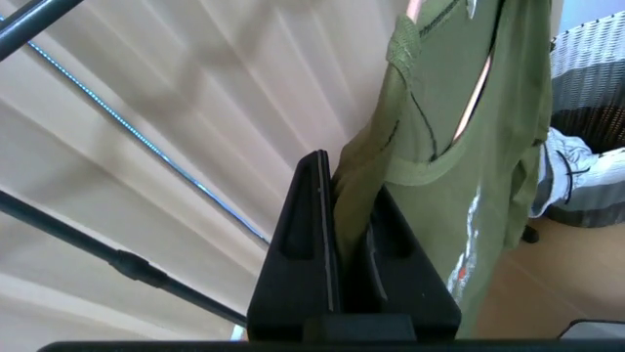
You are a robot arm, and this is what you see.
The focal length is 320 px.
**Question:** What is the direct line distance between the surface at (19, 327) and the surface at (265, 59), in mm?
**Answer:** distance from the surface at (19, 327) to the surface at (265, 59) is roughly 801mm

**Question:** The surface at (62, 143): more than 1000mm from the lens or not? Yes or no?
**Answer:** no

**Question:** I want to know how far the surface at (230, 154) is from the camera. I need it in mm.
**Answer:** Measured from the camera, the surface at (230, 154) is 728mm away.

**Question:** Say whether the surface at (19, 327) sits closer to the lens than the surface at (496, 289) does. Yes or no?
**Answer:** yes

